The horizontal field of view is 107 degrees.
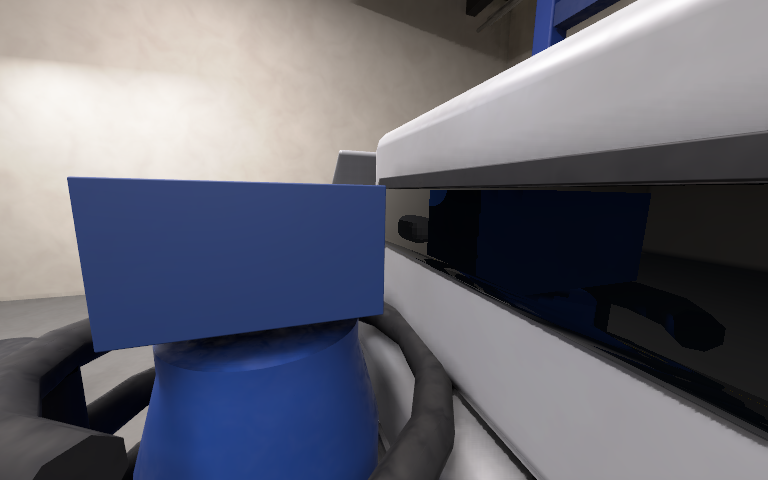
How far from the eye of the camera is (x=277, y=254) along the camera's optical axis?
0.342m

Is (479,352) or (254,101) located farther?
(254,101)

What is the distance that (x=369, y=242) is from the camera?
37.9 cm

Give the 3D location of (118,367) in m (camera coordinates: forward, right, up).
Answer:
(2.042, -1.900, -0.912)

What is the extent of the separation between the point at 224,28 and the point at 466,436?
4641mm

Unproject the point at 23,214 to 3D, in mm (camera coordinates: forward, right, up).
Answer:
(3115, -3934, 278)

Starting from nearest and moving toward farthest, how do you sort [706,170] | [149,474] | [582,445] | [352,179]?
[706,170]
[582,445]
[149,474]
[352,179]

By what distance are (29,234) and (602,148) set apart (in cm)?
503.6

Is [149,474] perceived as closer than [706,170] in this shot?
No

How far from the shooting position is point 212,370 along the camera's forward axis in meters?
0.352

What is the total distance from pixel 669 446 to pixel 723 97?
0.243 metres

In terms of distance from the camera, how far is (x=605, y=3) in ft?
6.370

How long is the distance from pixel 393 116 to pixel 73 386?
4478 mm

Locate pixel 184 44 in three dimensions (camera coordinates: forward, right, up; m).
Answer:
(3.350, -2.342, 2.295)

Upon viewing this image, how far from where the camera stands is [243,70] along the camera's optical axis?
3.589m

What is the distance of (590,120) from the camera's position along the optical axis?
254 millimetres

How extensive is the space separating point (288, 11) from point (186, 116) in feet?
6.090

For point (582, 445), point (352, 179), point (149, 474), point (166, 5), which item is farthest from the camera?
point (166, 5)

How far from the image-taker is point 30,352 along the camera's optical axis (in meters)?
0.368

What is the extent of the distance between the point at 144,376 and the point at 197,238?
488 millimetres

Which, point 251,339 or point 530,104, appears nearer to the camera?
point 530,104

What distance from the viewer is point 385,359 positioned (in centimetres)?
64.2

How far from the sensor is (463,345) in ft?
1.469
